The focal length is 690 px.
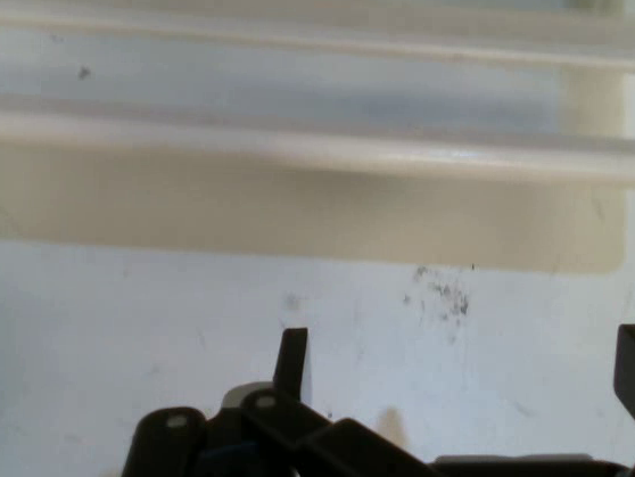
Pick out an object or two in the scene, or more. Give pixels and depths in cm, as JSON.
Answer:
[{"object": "oven door", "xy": [311, 198], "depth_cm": 38.2}]

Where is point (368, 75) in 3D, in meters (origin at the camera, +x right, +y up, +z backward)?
(0.030, 0.097, -0.407)

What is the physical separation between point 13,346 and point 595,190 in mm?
323

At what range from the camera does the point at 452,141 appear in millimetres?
261

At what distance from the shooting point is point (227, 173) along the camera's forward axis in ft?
1.260

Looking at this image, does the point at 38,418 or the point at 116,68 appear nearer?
the point at 38,418

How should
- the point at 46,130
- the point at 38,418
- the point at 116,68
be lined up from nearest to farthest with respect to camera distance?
the point at 46,130, the point at 38,418, the point at 116,68

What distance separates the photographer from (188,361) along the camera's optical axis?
1.153 ft

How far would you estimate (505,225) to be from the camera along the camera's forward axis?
382 millimetres

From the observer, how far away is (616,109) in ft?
1.335

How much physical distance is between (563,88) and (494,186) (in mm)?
79

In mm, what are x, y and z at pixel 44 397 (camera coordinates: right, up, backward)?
(-133, -78, -343)

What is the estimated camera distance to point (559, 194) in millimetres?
389

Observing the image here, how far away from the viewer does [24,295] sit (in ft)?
1.176

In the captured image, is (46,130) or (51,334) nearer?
(46,130)

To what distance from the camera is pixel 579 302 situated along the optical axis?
0.370 m

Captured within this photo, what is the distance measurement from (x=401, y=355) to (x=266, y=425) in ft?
0.803

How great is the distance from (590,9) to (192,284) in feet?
0.966
